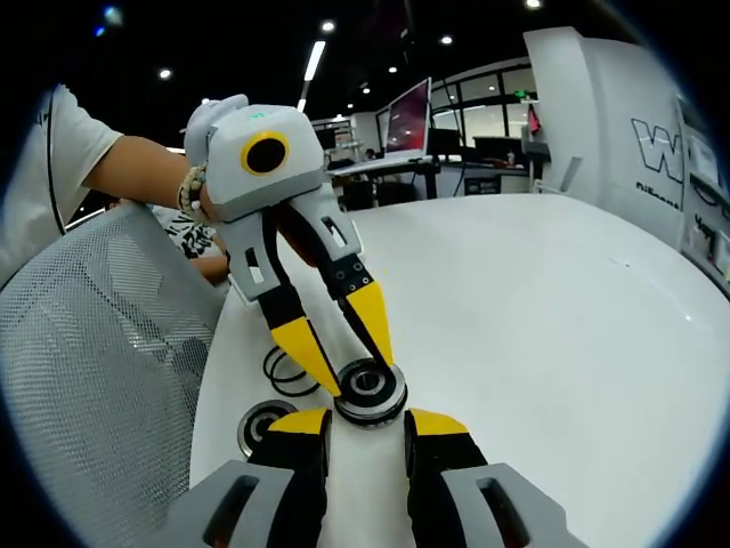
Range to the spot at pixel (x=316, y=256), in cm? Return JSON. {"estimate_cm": 15.2}
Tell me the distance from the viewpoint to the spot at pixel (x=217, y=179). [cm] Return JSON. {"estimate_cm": 10.2}
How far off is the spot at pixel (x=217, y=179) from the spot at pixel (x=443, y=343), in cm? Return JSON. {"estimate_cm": 18.0}
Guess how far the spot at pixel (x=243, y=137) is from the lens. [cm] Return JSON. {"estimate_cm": 9.5}
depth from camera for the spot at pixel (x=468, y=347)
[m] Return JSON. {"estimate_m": 0.159}
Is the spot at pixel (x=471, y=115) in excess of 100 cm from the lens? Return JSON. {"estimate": true}
